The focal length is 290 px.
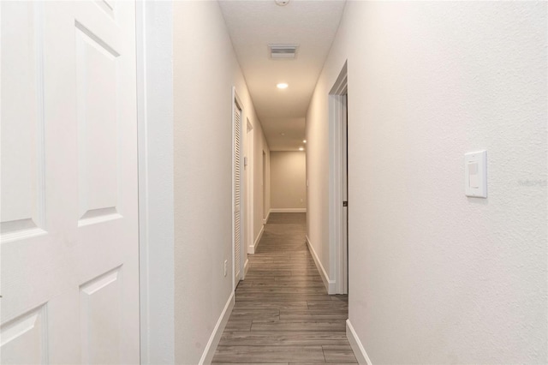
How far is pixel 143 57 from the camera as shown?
1286mm

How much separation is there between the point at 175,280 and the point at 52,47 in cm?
97

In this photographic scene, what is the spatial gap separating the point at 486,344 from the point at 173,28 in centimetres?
159

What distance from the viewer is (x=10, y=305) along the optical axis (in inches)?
27.1

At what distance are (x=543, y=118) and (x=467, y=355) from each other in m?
0.66

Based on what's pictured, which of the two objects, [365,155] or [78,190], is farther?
[365,155]

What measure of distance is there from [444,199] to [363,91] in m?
1.06

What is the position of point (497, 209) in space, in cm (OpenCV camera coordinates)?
(54, 7, 71)

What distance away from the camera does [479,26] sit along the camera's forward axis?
29.8 inches

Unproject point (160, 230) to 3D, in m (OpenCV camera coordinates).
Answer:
(-0.50, 0.21, 1.30)

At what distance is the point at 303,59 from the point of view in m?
3.19

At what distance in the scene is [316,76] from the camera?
12.1ft

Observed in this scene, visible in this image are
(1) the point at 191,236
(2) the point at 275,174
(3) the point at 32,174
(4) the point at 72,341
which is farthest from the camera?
(2) the point at 275,174

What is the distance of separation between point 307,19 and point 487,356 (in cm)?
245

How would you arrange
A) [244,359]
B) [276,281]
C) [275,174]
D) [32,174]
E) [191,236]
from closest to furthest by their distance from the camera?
[32,174] < [191,236] < [244,359] < [276,281] < [275,174]

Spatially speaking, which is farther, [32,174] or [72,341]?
[72,341]

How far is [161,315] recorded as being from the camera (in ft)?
4.31

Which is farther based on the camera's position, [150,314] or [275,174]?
[275,174]

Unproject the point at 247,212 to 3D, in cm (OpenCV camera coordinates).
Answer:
(-39, 44, 425)

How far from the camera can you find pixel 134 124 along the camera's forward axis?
1267 millimetres

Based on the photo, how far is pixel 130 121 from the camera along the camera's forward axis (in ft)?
4.05

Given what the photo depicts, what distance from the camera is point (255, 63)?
3.28 meters

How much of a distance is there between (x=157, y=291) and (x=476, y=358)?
1184 millimetres
